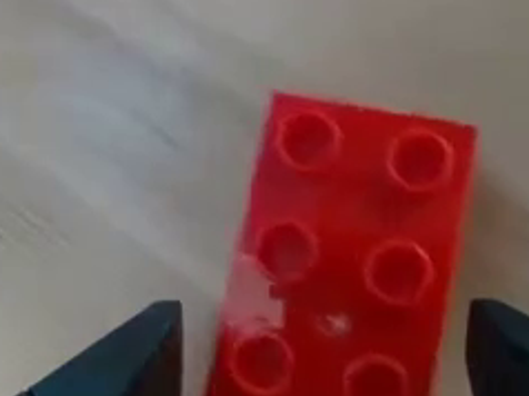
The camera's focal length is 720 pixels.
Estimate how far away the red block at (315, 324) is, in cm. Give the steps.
Physical size: about 3.1 cm
Opposite edges: (224, 307), (438, 348)
Size in the image = sqrt((438 - 224)^2 + (348 - 307)^2) = 218 px
Distance = focal length * physical size / size in the image = 720 * 3.1 / 218 = 10.2 cm
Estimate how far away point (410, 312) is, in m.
0.103
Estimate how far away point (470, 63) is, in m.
0.129
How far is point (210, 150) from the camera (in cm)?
13.3
